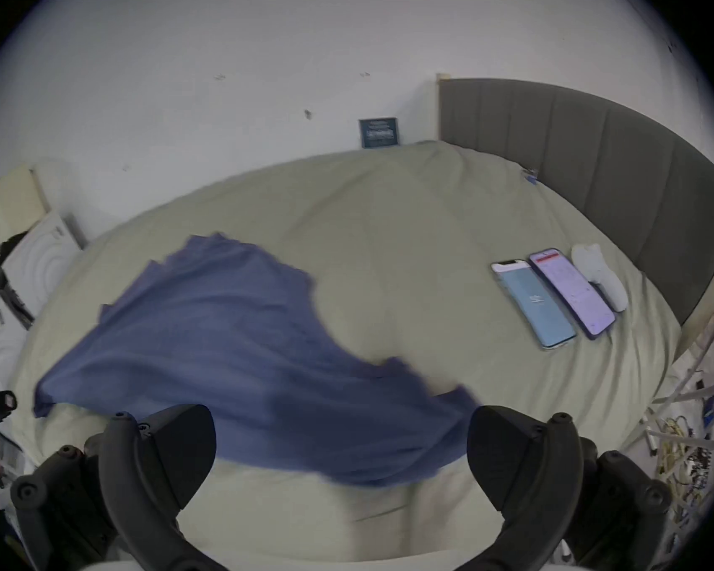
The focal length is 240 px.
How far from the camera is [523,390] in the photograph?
0.612ft

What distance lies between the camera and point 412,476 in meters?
0.146

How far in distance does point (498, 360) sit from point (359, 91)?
1.122 meters

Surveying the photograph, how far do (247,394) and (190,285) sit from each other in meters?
0.221

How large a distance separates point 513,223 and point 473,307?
0.233 metres

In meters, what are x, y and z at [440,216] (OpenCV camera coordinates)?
(0.153, -0.126, 0.407)

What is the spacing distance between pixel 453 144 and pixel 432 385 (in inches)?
38.11

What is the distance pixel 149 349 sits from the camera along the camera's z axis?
244mm

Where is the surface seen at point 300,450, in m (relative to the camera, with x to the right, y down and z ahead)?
(-0.046, 0.138, 0.165)

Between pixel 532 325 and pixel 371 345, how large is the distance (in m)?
0.197

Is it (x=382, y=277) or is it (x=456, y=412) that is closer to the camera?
(x=456, y=412)

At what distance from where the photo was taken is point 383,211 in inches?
17.10

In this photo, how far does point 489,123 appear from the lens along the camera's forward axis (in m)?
0.580

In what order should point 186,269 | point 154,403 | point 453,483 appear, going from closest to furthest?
point 453,483 < point 154,403 < point 186,269

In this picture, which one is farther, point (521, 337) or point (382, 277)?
point (382, 277)

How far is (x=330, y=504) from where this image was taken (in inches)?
5.32

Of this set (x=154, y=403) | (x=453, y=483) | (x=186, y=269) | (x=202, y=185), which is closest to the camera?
(x=453, y=483)

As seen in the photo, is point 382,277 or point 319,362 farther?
point 382,277

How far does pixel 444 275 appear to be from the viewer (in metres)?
0.306

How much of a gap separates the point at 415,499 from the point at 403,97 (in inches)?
50.30

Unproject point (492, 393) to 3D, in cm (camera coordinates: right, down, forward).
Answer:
(13.1, 10.1, 19.1)

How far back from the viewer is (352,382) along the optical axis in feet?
0.695

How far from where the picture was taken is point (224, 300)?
29.2cm
